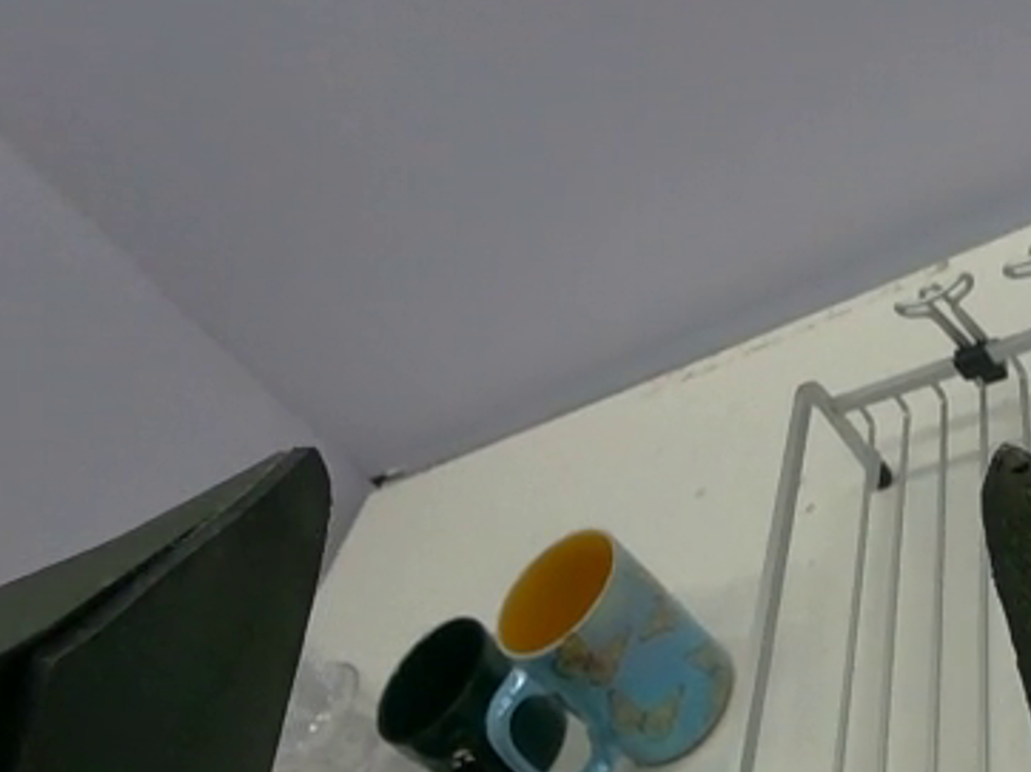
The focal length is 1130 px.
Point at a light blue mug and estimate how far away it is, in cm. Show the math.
Pixel: (593, 636)
Edges: (508, 597), (671, 761)
Apparent size = sqrt((671 - 508)^2 + (761 - 597)^2) = 231 px
Actual size: about 12.8 cm
Depth = focal length * actual size / apparent size = 1130 * 12.8 / 231 = 62.6 cm
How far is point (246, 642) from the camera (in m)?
0.120
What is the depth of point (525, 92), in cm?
85.5
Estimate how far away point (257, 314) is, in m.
1.084
